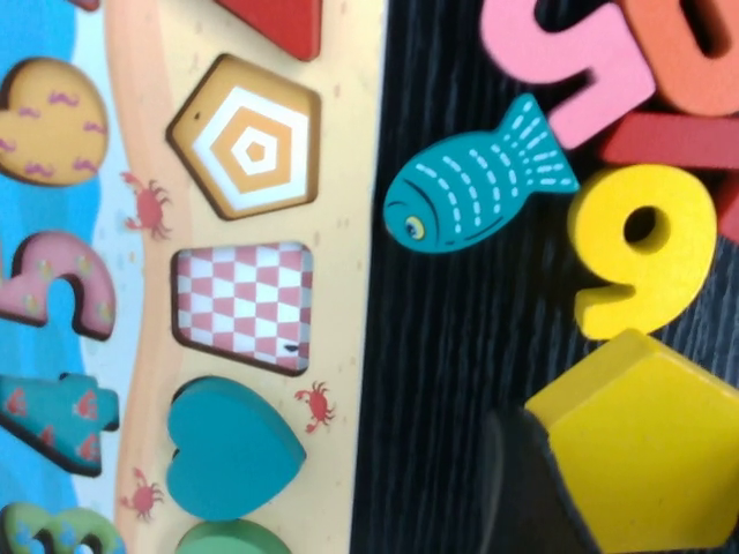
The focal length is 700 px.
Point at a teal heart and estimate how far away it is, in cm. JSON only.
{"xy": [231, 444], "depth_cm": 17.4}
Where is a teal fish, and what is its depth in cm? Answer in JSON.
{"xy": [475, 184], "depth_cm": 14.7}
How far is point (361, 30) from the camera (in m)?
0.147
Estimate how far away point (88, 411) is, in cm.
18.6
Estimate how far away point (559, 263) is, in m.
0.161
